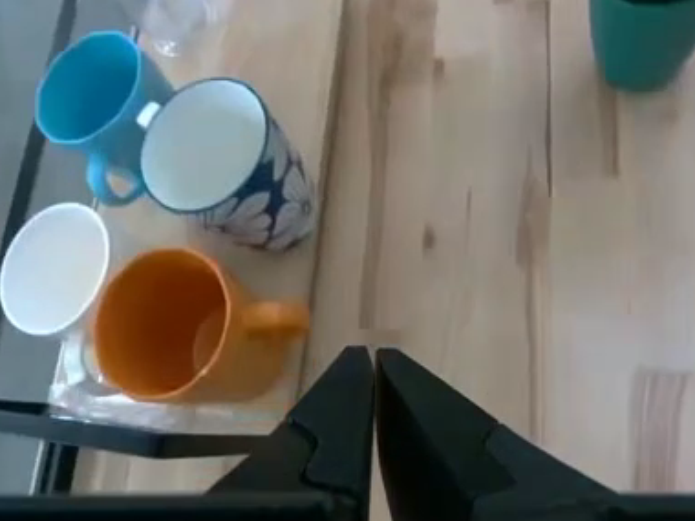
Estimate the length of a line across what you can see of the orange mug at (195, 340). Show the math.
Real span ~ 11.7 cm
Endpoints: (105, 293), (273, 381)
Span in pixels = sqrt((273 - 105)**2 + (381 - 293)**2) = 190 px
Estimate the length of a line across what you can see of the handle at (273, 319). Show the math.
Real span ~ 3.3 cm
Endpoints: (246, 316), (308, 323)
Span in pixels = sqrt((308 - 246)**2 + (323 - 316)**2) = 62 px
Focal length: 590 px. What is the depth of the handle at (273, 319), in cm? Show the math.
Distance from the camera = focal length * real span / span in pixels = 590 * 3.3 / 62 = 31.4 cm
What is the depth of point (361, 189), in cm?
46.3
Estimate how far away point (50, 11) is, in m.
2.050
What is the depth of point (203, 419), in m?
0.402
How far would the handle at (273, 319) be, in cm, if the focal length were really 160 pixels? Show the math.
Distance from the camera = focal length * real span / span in pixels = 160 * 3.3 / 62 = 8.5 cm
